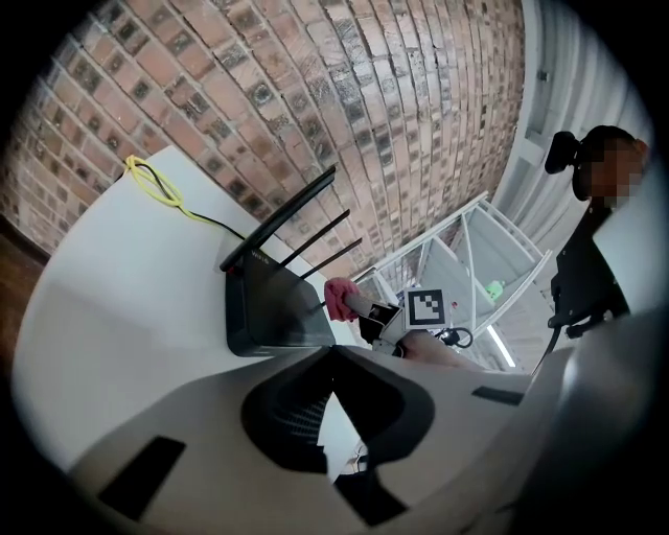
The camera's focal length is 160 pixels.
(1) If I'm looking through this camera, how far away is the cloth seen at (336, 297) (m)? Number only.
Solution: 0.311
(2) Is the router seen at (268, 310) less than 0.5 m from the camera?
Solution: Yes.
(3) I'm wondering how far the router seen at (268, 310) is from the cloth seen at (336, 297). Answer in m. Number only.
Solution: 0.141
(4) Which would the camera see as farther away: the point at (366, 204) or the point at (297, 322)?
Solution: point at (366, 204)
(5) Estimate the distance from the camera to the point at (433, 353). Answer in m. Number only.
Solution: 0.198
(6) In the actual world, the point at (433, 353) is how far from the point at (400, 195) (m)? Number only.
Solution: 0.632
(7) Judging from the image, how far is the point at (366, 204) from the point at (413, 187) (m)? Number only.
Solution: 0.249
